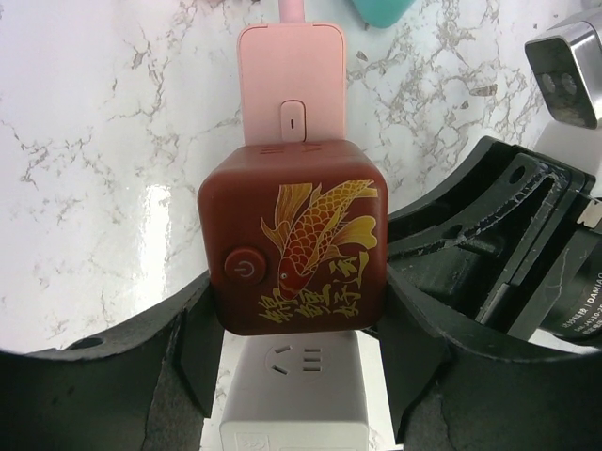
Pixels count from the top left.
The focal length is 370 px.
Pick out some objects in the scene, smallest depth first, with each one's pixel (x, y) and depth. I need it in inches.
1. pink plastic device: [293, 70]; 5.7 in
2. white power strip: [287, 392]; 5.9 in

